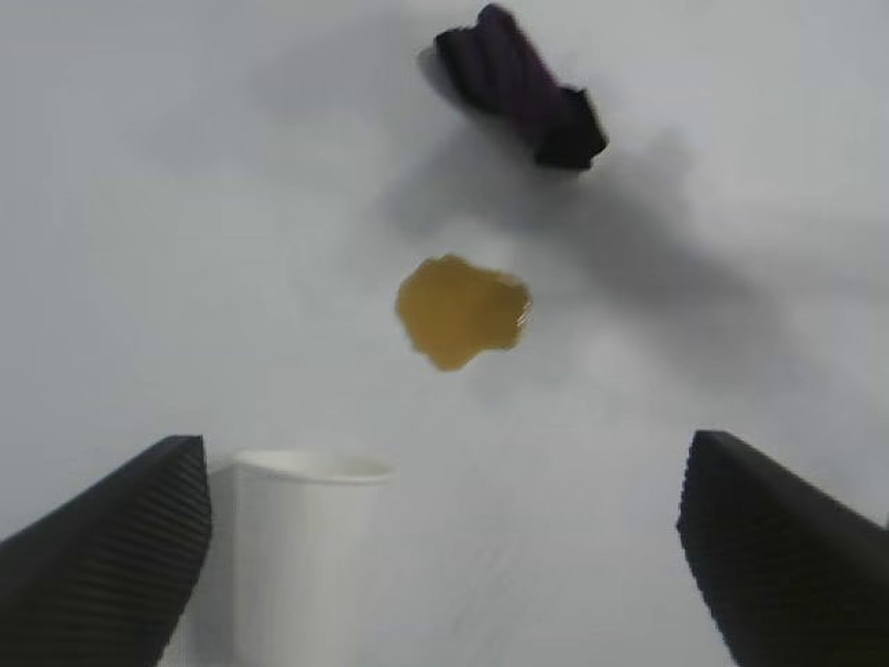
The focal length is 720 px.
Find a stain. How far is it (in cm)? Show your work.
Pixel: (461, 309)
Endpoints: (399, 294), (519, 338)
Span in the image = sqrt((519 - 399)**2 + (338 - 294)**2) = 128 px
Real span ~ 7.4 cm
Distance from the camera = focal length * real span / span in the image = 720 * 7.4 / 128 = 41.6 cm
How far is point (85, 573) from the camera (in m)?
0.087
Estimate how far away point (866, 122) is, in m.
0.530
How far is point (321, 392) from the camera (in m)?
0.380
